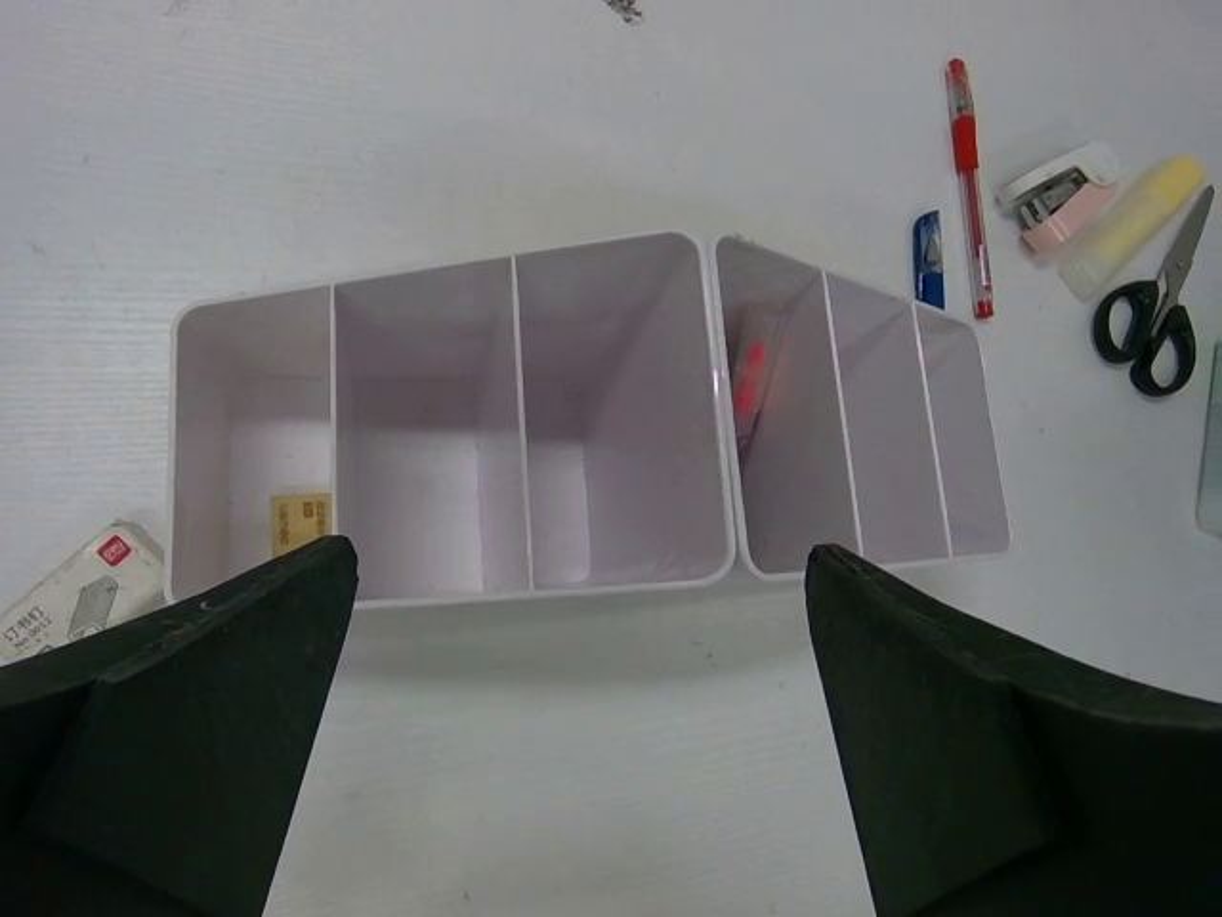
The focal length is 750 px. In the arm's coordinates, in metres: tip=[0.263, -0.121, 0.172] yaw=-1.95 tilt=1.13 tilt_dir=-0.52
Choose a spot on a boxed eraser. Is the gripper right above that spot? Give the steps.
Boxed eraser: at (77, 583)
Spot straight below the gripper: (532, 574)
Offset right in the picture: about -0.137 m
Offset up in the picture: about 0.001 m
Picture right, in the arm's axes = (cos(yaw), sin(yaw)) = (cos(-1.95), sin(-1.95)) = (-0.370, -0.929)
Picture up, in the arm's axes = (-sin(yaw), cos(yaw)) = (0.929, -0.370)
Move = offset right * picture right + offset up * picture up = -0.137 * (-0.370, -0.929) + 0.001 * (0.929, -0.370) = (0.052, 0.127) m
Goal = tip + move = (0.263, -0.121) + (0.052, 0.127) = (0.315, 0.006) m
Length of the move = sqrt(0.052^2 + 0.127^2) = 0.137 m
Lined up (within 0.02 m)? 0.137 >= 0.02, so no
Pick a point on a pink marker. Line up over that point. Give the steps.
Pink marker: at (749, 392)
Spot straight below the gripper: (532, 574)
Offset right in the picture: about 0.082 m
Offset up in the picture: about 0.069 m
Picture right, in the arm's axes = (cos(yaw), sin(yaw)) = (cos(-1.95), sin(-1.95)) = (-0.370, -0.929)
Picture up, in the arm's axes = (-sin(yaw), cos(yaw)) = (0.929, -0.370)
Move = offset right * picture right + offset up * picture up = 0.082 * (-0.370, -0.929) + 0.069 * (0.929, -0.370) = (0.034, -0.102) m
Goal = tip + move = (0.263, -0.121) + (0.034, -0.102) = (0.297, -0.223) m
Length of the move = sqrt(0.034^2 + (-0.102)^2) = 0.108 m
Lined up before moving (within 0.02 m)? 0.108 >= 0.02, so no
